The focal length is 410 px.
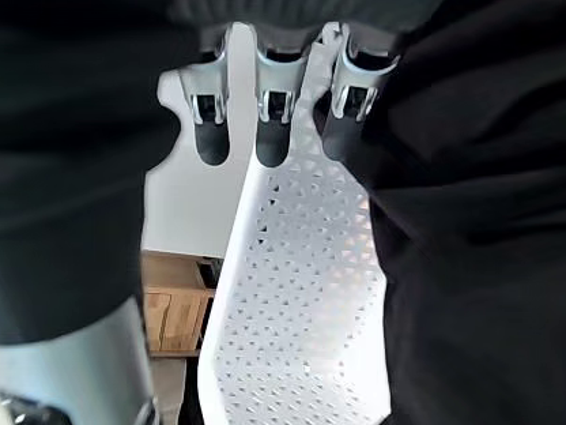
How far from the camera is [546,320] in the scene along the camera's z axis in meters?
0.191

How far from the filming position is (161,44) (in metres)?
0.062

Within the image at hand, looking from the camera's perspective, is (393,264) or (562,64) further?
(393,264)

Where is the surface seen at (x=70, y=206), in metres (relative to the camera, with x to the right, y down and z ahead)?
(-0.032, -0.001, 0.059)

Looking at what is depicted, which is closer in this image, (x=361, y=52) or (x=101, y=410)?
(x=101, y=410)

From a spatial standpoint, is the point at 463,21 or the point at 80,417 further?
the point at 463,21

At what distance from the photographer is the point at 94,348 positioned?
71mm

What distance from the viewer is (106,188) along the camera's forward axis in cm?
6.3

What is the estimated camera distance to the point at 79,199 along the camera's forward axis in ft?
0.197

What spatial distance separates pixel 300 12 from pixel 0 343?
76mm

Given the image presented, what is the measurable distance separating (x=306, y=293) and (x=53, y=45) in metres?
0.401

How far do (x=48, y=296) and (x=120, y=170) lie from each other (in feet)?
0.080

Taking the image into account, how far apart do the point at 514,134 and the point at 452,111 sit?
0.026 meters

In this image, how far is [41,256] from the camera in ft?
0.198

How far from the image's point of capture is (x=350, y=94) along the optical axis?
0.463ft

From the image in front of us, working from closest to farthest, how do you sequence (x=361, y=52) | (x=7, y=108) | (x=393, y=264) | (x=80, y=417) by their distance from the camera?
(x=7, y=108) → (x=80, y=417) → (x=361, y=52) → (x=393, y=264)

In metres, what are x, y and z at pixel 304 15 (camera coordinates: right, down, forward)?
(0.003, -0.034, 0.076)

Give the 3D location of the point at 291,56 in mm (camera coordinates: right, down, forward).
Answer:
(2, -49, 137)

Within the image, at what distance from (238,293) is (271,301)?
0.130 feet

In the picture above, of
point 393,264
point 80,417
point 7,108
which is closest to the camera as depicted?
point 7,108

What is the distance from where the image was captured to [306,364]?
0.474m

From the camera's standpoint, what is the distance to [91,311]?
2.77 inches

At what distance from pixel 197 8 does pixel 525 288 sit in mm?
188
